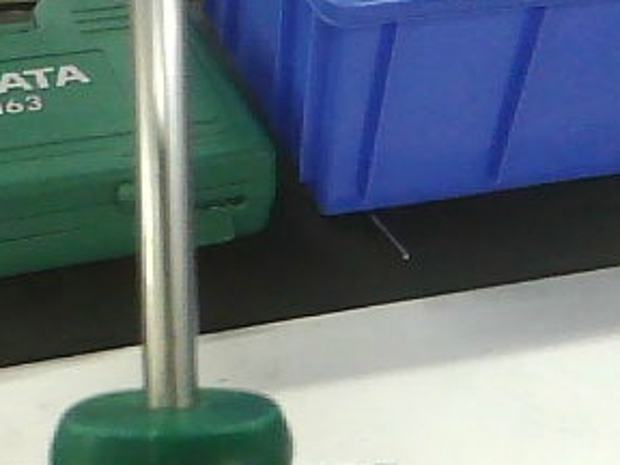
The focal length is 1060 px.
Now find how far the point at x=401, y=52 is from the point at x=541, y=461. (Unit: cm) Tell me briefly.
Around 26.6 cm.
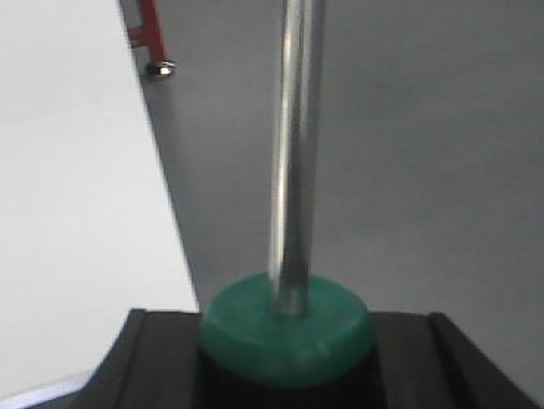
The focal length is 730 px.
Now find how far the point at x=103, y=58 is from the point at x=410, y=158. (Unit: cm) Tell me briefly.
Around 104.7 cm.
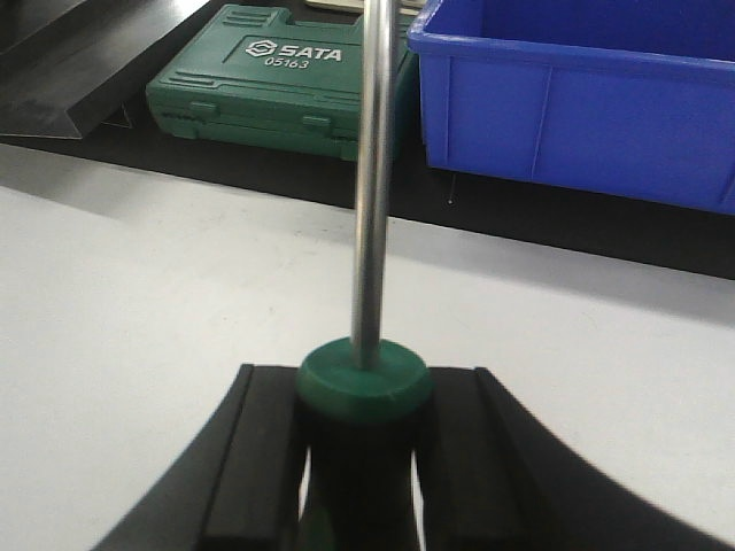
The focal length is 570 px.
Now find how far the point at x=667, y=308 is from the point at x=660, y=401. (Unit: cm) Tell me briefly.
Around 11.1 cm.
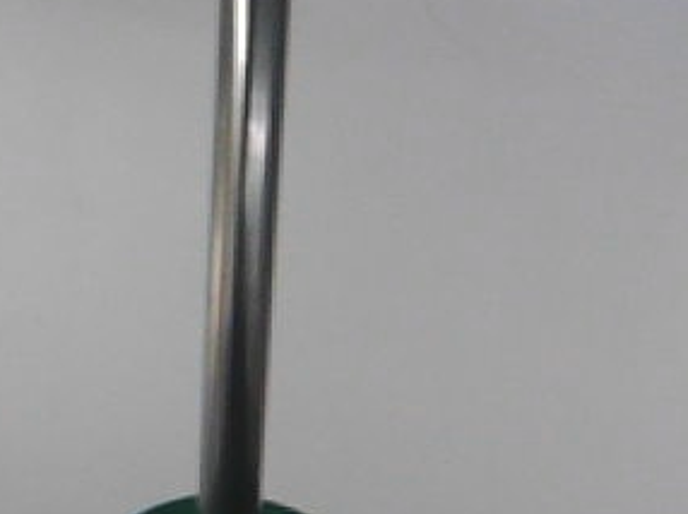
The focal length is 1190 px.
Now find how far the point at x=549, y=250 is from the point at x=371, y=272. (Unit: cm) Tell me briefly.
Around 6.2 cm.
